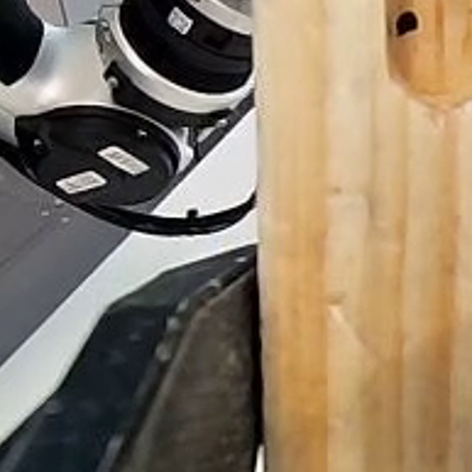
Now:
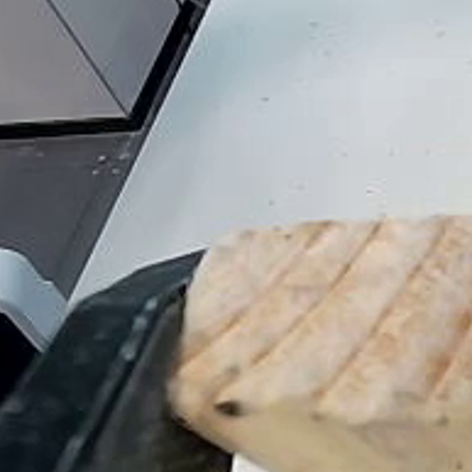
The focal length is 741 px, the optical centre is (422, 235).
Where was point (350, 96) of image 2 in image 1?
hidden
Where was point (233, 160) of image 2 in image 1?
hidden
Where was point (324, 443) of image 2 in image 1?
moved
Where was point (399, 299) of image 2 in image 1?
moved
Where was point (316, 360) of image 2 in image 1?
moved
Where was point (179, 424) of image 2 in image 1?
on the gripper
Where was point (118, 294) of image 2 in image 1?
on the gripper
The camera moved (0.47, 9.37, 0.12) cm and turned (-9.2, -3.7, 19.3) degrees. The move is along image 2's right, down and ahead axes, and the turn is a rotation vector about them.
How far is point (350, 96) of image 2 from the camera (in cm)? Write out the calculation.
In image 1: hidden, so can't triangulate
Depth by eye ≈ 47.9 cm
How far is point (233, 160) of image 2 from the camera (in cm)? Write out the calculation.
In image 1: hidden, so can't triangulate
Depth by eye ≈ 45.0 cm
